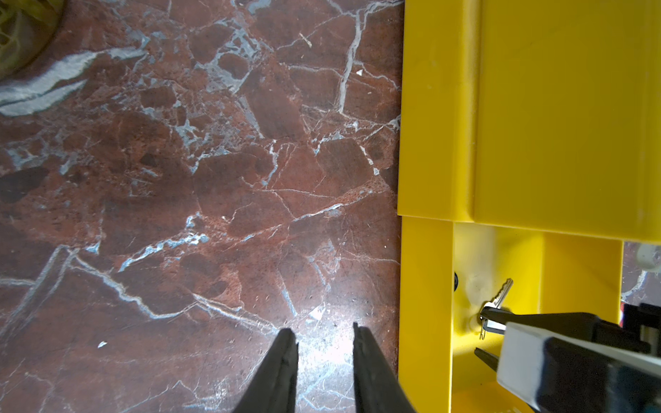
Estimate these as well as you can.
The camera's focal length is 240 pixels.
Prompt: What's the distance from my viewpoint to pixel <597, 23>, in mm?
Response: 89 mm or so.

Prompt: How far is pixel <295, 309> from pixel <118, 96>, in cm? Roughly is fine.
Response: ~18 cm

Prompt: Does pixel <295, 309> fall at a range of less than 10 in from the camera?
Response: yes

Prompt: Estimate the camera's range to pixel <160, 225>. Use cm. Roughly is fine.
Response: 16 cm or so.

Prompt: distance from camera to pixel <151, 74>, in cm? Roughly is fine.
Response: Close to 15 cm.

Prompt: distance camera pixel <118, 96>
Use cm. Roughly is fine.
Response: About 15 cm.

